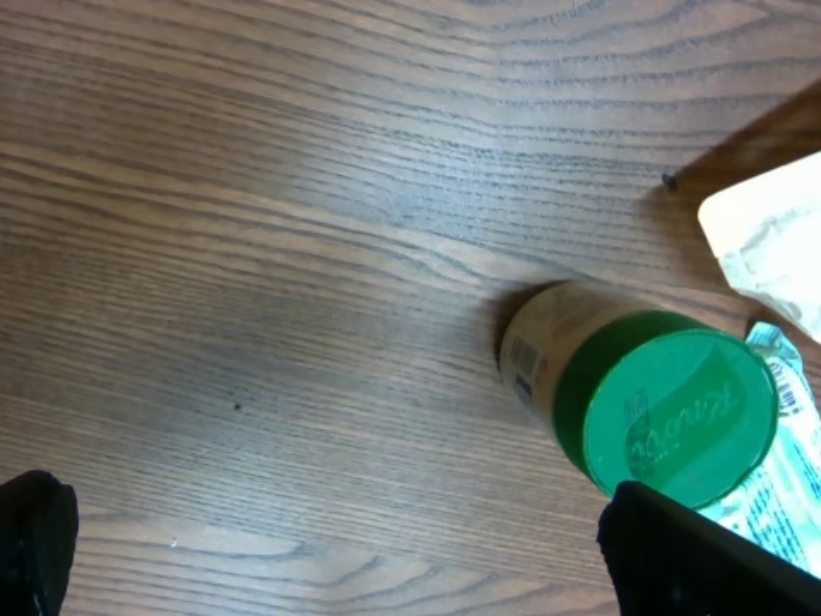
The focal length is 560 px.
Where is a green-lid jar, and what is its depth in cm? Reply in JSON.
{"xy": [649, 390], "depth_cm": 17.6}
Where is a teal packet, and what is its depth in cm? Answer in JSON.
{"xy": [785, 507], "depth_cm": 24.9}
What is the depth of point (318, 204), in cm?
24.1
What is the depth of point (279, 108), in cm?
23.1
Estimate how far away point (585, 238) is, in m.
0.249
